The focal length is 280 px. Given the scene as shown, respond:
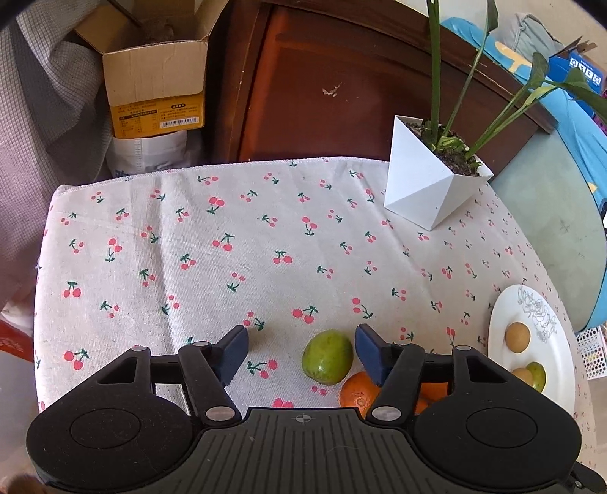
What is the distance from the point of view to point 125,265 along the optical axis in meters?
0.16

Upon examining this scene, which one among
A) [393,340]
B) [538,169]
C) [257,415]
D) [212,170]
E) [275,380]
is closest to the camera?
[257,415]

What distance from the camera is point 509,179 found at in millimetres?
402

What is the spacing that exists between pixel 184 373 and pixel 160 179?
0.613 ft

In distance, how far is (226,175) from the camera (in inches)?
9.13

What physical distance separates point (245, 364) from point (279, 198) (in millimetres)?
141

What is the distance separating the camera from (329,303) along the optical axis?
19.8cm

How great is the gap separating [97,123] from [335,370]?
38.7 centimetres

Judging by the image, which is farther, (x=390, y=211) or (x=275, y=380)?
(x=390, y=211)

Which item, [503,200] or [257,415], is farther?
[503,200]

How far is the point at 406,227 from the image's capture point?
271 mm

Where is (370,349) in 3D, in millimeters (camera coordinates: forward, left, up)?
(120, -29, -39)

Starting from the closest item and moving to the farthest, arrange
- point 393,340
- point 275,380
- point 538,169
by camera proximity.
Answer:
1. point 275,380
2. point 393,340
3. point 538,169

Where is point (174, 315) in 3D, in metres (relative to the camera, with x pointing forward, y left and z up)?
(0.159, 0.080, -0.032)

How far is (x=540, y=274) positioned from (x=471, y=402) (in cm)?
40.1

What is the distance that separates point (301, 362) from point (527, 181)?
48.5cm

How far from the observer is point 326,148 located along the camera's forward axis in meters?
0.27

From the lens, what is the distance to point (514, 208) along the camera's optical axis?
403 millimetres

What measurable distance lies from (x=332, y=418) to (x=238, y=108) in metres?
0.23

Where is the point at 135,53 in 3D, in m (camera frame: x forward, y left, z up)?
(0.203, 0.185, 0.229)

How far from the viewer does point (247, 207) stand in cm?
22.2

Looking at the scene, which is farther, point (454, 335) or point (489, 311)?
point (489, 311)

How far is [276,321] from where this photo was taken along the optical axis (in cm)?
18.0
